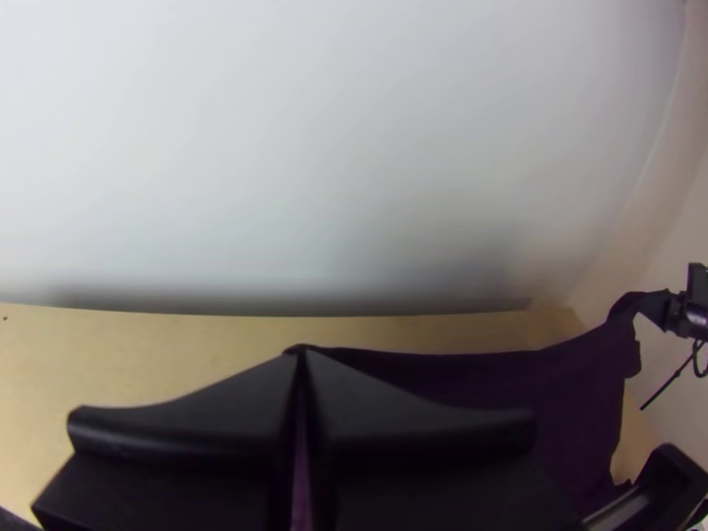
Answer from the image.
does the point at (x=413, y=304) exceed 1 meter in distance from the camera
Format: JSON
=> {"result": false}
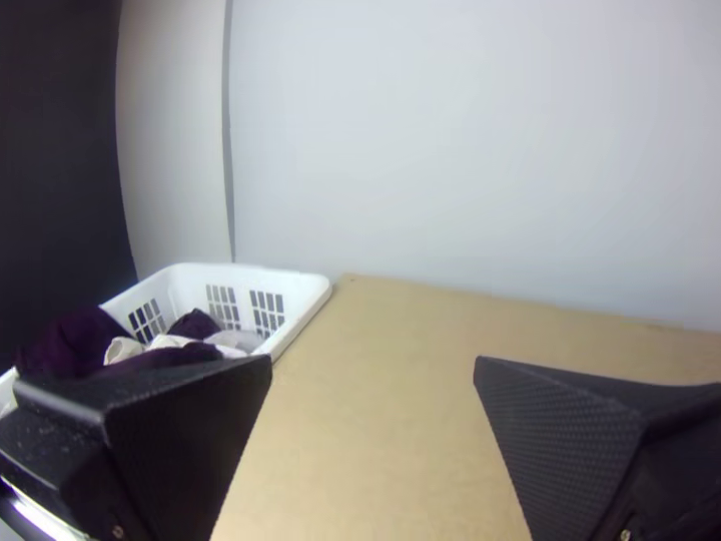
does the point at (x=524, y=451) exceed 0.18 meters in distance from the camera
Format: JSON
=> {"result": false}
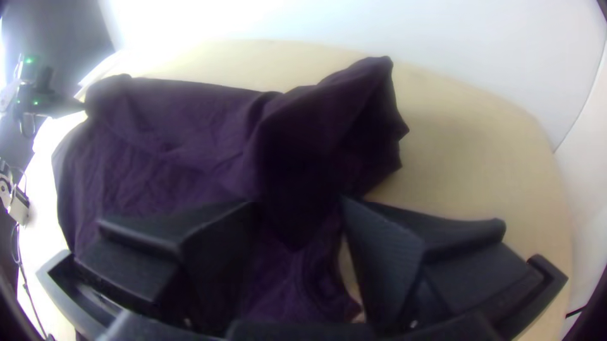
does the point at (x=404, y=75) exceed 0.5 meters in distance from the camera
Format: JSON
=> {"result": false}
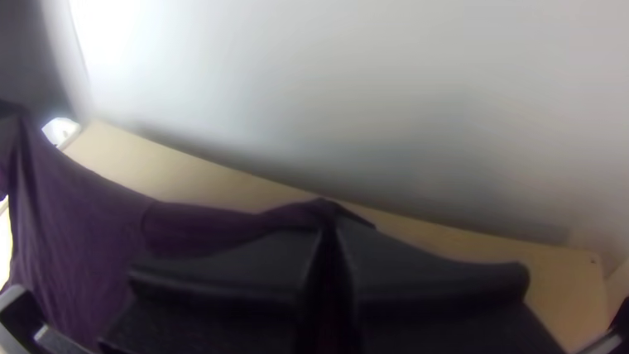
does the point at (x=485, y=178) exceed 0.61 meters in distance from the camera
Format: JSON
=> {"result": false}
